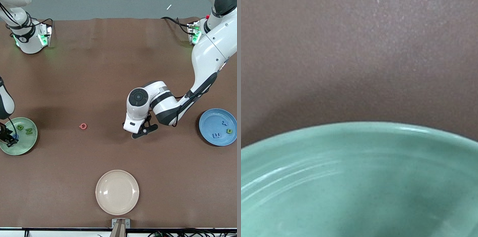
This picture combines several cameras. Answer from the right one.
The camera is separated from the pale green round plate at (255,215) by 0.16 m.
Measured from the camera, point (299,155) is 0.14 m away.
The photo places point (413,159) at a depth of 0.15 m.
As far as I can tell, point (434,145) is 0.14 m from the camera.
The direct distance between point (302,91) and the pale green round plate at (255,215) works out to 0.05 m.
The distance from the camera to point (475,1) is 0.15 m.
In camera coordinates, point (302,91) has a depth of 0.16 m.
